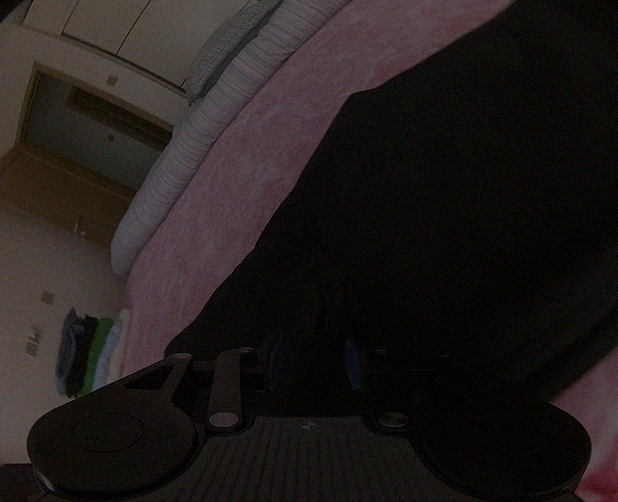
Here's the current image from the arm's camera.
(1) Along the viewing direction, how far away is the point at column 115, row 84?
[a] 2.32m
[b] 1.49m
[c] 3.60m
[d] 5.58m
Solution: [b]
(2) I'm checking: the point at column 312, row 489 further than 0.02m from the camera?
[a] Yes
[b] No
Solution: [a]
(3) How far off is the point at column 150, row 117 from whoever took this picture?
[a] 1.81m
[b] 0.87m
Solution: [a]
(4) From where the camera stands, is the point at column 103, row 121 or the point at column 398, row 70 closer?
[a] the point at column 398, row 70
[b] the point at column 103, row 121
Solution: [a]
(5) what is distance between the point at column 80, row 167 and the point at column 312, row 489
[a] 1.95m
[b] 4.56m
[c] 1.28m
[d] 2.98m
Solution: [d]
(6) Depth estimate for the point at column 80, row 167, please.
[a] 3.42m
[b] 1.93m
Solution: [b]
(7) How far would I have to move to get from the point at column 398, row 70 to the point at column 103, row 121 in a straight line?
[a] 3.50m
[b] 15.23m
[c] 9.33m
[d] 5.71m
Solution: [a]
